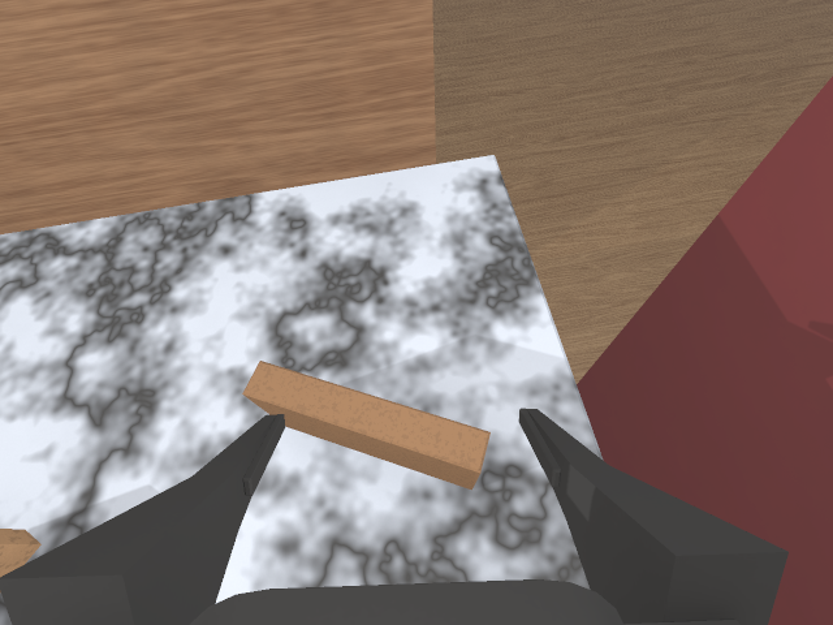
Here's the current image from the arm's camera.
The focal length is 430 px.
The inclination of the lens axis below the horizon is 62 degrees.
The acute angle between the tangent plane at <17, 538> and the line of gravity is 0 degrees.
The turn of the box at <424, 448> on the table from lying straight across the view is 18 degrees.
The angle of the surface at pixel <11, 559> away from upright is 0 degrees.
